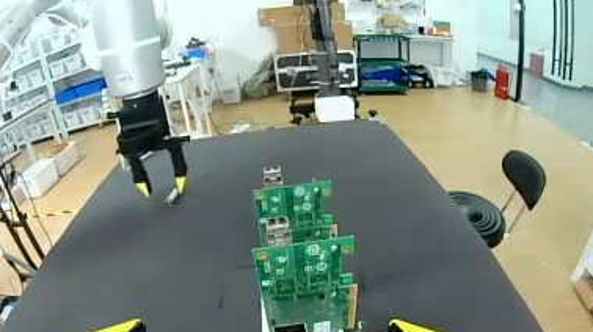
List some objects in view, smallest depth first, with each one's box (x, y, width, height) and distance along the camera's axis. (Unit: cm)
- green circuit board: [253, 236, 103, 63], 21.7 cm
- green circuit board: [253, 182, 84, 64], 28.2 cm
- black stool: [449, 150, 97, 97], 88.5 cm
- white storage bin: [20, 158, 38, 39], 256.0 cm
- white storage bin: [53, 141, 25, 36], 290.8 cm
- cardboard box: [257, 2, 88, 25], 323.6 cm
- red fire extinguisher: [494, 64, 16, 36], 325.6 cm
- cardboard box: [275, 20, 80, 35], 339.9 cm
- black trash can: [471, 70, 17, 22], 358.0 cm

